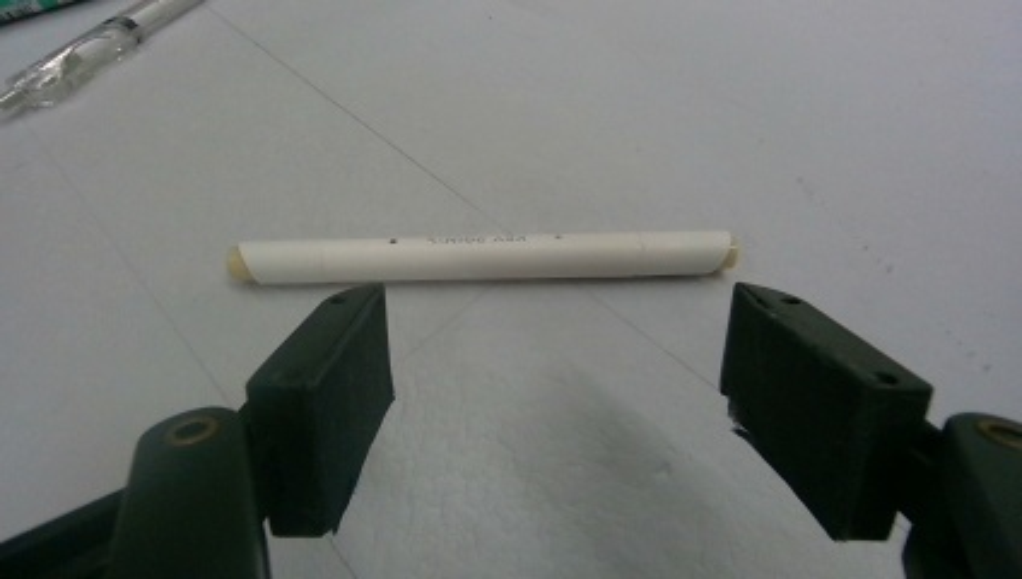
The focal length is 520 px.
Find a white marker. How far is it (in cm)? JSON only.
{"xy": [697, 252], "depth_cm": 15.1}
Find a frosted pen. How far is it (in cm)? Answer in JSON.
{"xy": [47, 80], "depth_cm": 21.4}
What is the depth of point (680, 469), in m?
0.128
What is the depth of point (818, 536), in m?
0.119
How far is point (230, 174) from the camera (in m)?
0.188
